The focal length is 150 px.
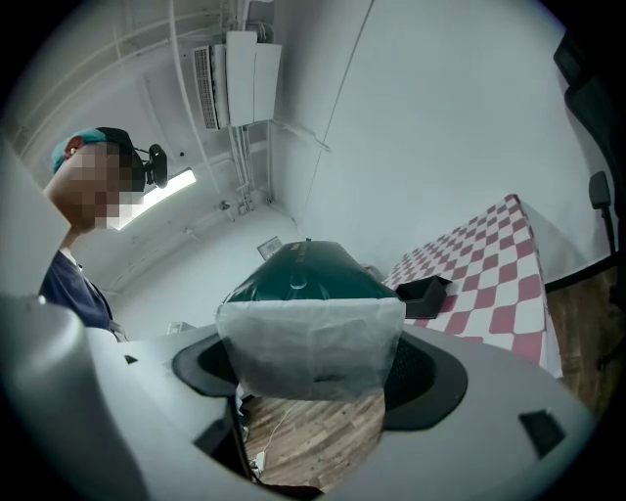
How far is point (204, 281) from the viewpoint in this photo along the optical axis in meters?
2.275

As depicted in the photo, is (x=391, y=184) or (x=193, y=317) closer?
(x=391, y=184)

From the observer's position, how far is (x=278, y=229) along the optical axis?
2940 millimetres

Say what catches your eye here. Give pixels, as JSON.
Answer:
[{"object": "small black tray", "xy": [424, 294]}]

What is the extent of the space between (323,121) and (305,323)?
5.490ft

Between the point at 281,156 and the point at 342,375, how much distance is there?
248.5 centimetres

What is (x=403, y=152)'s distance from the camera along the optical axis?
824mm

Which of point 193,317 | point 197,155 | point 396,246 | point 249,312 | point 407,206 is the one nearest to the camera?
point 249,312

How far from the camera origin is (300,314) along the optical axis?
78 millimetres

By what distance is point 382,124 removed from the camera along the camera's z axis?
31.81 inches

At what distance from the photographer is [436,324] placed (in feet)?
1.167

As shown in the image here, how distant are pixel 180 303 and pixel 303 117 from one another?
338.8cm

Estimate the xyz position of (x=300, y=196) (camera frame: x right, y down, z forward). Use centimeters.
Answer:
(-18.6, -83.2, 226.3)

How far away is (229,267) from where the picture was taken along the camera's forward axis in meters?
2.464

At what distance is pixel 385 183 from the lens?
108.2 cm

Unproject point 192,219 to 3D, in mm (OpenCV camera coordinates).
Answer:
(-2140, -515, 2181)

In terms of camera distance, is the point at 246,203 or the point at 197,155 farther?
the point at 246,203

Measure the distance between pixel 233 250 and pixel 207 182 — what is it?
1262 millimetres
